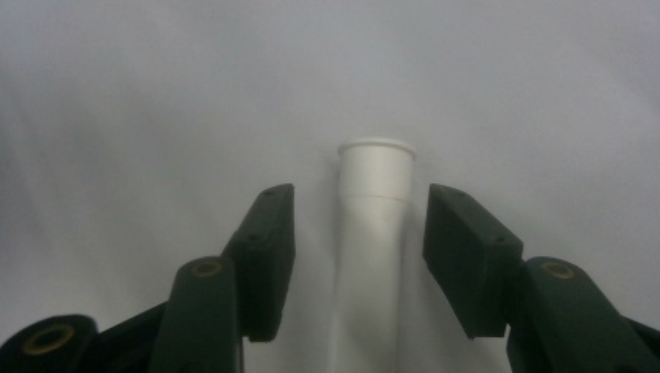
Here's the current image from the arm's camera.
How far does the point at (277, 84) lie from the point of view of this shot in centimeters? Round it. Roughly 15 centimeters
ok so the point at (450, 104) and the white plastic tube at (374, 233), which one is further away from the camera in this shot The point at (450, 104)
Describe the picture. A white tube-like object with a rimmed end lies on a plain pale surface between the two dark fingers of a gripper.
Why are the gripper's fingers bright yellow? The gripper's fingers are actually dark, close to black, not bright yellow.
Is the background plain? Yes, plain and greyish.
